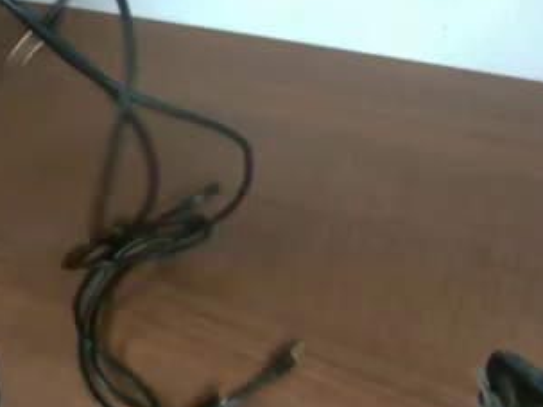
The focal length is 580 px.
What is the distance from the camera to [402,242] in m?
0.54

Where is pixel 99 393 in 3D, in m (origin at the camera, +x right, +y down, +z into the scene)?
(-0.135, 0.148, 0.457)

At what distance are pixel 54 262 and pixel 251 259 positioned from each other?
7.31 inches

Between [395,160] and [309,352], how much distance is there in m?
0.23

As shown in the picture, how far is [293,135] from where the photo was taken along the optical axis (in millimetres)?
637

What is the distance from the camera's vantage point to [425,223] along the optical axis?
1.812 feet

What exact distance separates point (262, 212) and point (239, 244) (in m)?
0.04

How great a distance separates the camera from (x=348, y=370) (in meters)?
0.47

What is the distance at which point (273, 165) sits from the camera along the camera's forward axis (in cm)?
60.8

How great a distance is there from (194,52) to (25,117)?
0.736ft

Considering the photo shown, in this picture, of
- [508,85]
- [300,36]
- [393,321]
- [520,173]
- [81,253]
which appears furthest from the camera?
[300,36]

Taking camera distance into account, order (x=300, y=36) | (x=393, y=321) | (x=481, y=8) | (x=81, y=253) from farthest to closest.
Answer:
1. (x=300, y=36)
2. (x=481, y=8)
3. (x=81, y=253)
4. (x=393, y=321)

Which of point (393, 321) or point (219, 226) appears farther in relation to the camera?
point (219, 226)

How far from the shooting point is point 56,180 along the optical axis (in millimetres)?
607

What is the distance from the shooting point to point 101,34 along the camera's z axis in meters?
0.78

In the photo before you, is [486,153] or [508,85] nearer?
[486,153]

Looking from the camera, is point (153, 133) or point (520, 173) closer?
point (520, 173)

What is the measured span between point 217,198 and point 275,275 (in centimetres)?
10.8

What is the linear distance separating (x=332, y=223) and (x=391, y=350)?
0.14 meters

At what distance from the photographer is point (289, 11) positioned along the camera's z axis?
713 millimetres

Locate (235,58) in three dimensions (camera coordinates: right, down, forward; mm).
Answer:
(-46, -185, 731)

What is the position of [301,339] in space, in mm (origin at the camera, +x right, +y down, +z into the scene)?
(24, 110, 483)

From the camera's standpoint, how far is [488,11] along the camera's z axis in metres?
0.63
